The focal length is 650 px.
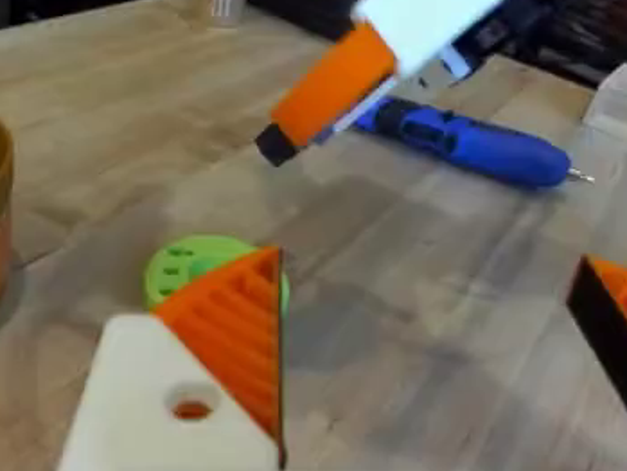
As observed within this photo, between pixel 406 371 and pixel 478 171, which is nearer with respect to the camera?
pixel 406 371

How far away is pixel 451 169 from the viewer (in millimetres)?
632

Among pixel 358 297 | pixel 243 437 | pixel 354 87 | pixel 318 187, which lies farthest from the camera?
pixel 318 187

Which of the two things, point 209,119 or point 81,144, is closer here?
point 81,144

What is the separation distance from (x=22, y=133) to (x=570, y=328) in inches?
17.71

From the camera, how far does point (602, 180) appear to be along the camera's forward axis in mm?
681

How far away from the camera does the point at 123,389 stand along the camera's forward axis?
11.0 cm

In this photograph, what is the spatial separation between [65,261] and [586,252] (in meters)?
0.414

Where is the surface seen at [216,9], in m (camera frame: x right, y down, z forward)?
(-0.121, -0.280, 0.810)

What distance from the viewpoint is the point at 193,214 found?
19.13 inches

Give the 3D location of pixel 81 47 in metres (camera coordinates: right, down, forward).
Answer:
(-0.248, -0.201, 0.689)

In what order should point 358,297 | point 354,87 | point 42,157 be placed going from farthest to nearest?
point 42,157
point 358,297
point 354,87

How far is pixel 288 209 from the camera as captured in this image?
51.9 centimetres

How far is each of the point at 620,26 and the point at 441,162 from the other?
1.338 meters

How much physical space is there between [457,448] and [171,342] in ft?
0.923

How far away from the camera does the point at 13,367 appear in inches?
13.43

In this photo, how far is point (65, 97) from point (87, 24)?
0.192 m

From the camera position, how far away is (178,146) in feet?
1.844

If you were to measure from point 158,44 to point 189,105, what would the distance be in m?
0.153

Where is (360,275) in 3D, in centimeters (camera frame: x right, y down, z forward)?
(3.3, 2.9, 47.0)

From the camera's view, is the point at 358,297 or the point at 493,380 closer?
the point at 493,380

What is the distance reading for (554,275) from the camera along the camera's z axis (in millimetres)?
522

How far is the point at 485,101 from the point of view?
79.3 cm
